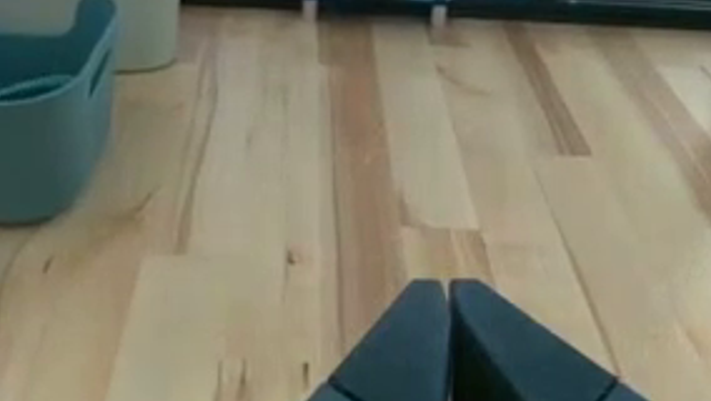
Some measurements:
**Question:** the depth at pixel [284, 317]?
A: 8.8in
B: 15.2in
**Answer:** B

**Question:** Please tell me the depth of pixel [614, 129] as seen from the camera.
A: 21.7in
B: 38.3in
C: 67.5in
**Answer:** A

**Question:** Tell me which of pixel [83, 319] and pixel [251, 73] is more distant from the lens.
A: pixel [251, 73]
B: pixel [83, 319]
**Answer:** A

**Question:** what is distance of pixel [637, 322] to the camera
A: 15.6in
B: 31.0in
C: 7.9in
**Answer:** A

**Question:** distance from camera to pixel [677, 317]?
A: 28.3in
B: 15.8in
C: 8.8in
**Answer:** B

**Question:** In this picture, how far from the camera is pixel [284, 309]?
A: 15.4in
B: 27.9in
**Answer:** A

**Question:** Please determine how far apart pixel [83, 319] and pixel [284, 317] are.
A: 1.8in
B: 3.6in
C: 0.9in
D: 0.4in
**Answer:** B

